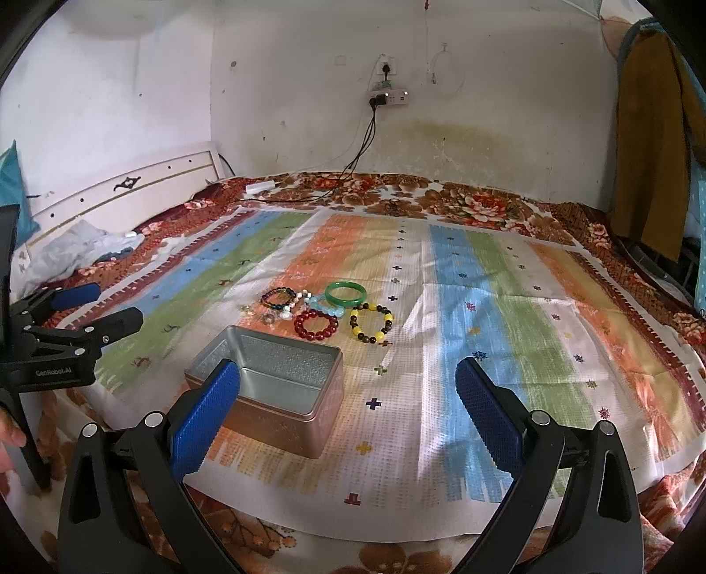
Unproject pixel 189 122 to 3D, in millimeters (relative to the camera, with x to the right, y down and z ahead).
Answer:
(-862, -889, 1045)

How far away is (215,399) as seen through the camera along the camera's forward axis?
0.280 feet

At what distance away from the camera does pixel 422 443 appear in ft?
0.756

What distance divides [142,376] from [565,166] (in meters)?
1.568

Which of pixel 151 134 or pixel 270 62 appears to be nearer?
pixel 151 134

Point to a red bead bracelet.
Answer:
[316, 324]

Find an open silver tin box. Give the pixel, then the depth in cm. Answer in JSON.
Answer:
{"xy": [274, 384], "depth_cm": 29.7}

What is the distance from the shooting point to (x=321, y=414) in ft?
0.691

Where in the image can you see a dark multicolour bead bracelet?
(276, 298)

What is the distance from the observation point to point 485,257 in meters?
0.640

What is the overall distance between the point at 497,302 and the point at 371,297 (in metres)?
0.243

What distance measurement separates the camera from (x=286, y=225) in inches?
31.60

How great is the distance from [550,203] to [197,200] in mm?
1612

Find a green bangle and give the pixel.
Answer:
(344, 295)

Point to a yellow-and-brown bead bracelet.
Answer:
(370, 324)

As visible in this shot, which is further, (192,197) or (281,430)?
(192,197)

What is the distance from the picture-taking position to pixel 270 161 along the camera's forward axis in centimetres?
124.9

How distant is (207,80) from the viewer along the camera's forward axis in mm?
1029

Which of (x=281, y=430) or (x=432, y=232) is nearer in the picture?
(x=281, y=430)

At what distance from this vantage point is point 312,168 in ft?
4.008

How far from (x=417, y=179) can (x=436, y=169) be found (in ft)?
0.345

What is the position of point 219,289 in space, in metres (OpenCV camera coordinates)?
(-0.257, 0.000, 0.486)
